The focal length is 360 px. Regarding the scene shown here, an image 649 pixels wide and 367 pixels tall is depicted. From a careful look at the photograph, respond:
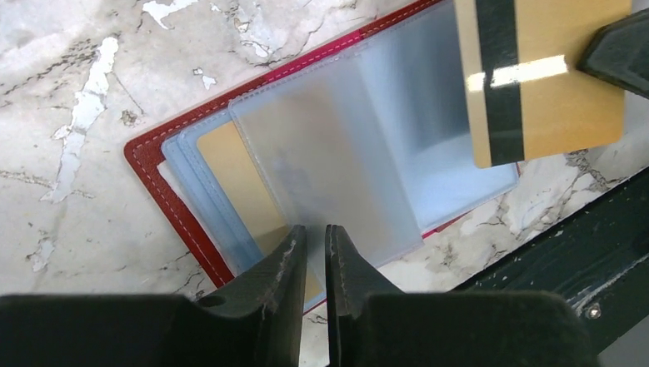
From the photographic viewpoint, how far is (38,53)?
118mm

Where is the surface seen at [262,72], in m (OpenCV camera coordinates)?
(-0.024, -0.043, 0.142)

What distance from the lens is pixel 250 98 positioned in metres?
0.138

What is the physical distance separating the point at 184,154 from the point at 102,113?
0.030 meters

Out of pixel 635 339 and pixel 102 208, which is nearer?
pixel 102 208

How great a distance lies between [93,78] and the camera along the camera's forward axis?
0.409ft

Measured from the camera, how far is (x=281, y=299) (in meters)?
0.077

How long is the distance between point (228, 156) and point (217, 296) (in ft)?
0.243

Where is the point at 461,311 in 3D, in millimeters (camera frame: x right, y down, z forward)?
(13, 12, 33)

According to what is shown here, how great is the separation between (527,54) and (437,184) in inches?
2.72

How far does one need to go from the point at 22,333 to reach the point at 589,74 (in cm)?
15.7

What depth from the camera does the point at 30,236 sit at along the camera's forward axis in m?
0.129

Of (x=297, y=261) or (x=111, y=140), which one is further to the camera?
(x=111, y=140)

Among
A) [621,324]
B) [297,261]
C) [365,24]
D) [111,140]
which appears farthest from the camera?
[621,324]

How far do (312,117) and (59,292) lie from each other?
116mm

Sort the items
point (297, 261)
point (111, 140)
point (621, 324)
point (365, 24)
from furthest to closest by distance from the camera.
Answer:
point (621, 324), point (365, 24), point (111, 140), point (297, 261)

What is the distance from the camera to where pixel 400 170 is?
6.47 inches

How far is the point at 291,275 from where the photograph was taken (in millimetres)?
96

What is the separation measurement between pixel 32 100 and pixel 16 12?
2.6cm

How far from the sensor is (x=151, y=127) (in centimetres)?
13.4

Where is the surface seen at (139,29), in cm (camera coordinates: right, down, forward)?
(-6.4, -5.3, 12.6)

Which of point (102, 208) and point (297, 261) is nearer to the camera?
point (297, 261)

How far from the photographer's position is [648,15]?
109mm
